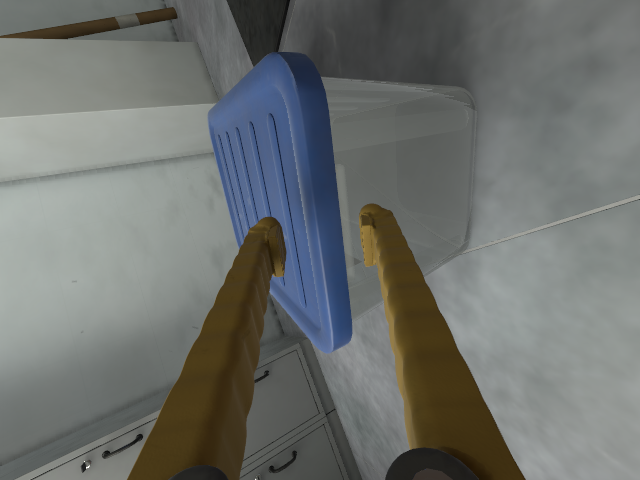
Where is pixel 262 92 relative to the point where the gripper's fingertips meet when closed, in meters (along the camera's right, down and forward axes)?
(-0.053, -0.128, 0.015)

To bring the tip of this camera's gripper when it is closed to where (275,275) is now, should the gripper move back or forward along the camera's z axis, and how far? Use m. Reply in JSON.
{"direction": "back", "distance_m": 0.026}

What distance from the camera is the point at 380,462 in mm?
890

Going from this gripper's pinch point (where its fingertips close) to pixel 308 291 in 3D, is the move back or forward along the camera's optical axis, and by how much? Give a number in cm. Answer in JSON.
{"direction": "forward", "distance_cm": 6.5}

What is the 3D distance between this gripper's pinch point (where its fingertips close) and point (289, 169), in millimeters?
69

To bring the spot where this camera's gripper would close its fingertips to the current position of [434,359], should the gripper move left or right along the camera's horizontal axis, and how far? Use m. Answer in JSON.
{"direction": "right", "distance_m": 0.031}

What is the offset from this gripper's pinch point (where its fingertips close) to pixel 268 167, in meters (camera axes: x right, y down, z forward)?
(-0.057, -0.074, 0.066)

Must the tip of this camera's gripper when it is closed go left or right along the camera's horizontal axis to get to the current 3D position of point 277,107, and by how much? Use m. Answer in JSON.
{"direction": "left", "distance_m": 0.038}

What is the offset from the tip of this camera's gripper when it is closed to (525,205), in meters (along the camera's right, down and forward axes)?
(0.231, -0.035, 0.083)

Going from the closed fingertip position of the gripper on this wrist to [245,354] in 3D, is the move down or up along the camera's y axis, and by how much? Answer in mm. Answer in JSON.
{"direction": "down", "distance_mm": 46}

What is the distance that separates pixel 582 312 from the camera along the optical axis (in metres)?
0.297

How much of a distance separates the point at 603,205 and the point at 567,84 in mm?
117

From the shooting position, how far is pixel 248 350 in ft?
0.368

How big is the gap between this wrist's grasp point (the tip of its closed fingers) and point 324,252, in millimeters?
15

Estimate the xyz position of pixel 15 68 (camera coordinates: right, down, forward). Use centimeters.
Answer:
(-121.7, -68.5, 111.7)

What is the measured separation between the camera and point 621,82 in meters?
0.229

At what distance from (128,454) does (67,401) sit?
574 millimetres

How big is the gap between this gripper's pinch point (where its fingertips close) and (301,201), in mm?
39

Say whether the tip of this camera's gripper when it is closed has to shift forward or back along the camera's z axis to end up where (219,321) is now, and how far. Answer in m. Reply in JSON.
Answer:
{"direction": "back", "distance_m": 0.122}

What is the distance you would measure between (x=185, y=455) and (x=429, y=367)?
0.210 ft
